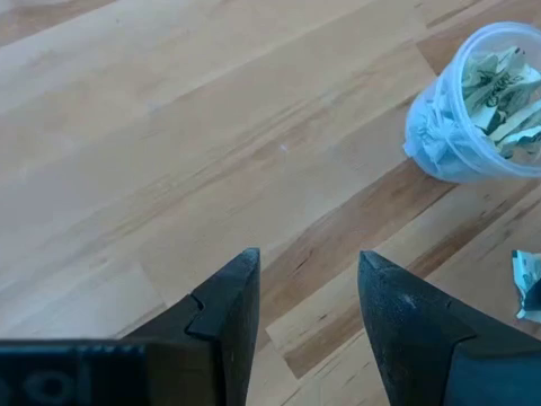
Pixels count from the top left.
**Question:** How far is the spot at (99, 28) from where the picture was taken?
A. 5.1 inches
B. 10.8 inches
**Answer:** B

**Question:** So is the spot at (529, 317) further from the camera than 22 inches, would you say?
A. Yes
B. No
**Answer:** B

**Question:** Estimate, in the real 3D scene, the distance from the spot at (231, 326) to the spot at (99, 28).
A. 26.7 inches
B. 17.3 inches
C. 11.1 inches
**Answer:** C

**Question:** What depth does the camera see the spot at (231, 326) at?
A. 1.3 inches
B. 2.7 inches
C. 1.8 inches
D. 4.0 inches
**Answer:** B

**Question:** What depth does the camera see the spot at (381, 359) at?
A. 12.7 inches
B. 8.2 inches
C. 3.4 inches
D. 5.3 inches
**Answer:** C

**Question:** Tell me the distance between the spot at (41, 287) and the spot at (529, 317).
A. 14.9 inches
B. 8.0 inches
C. 28.0 inches
**Answer:** A

**Question:** farther from camera: the spot at (41, 287) or the spot at (426, 247)?
A. the spot at (426, 247)
B. the spot at (41, 287)
**Answer:** A

**Question:** Depth estimate for the spot at (153, 107), please.
A. 6.3 inches
B. 10.8 inches
**Answer:** B

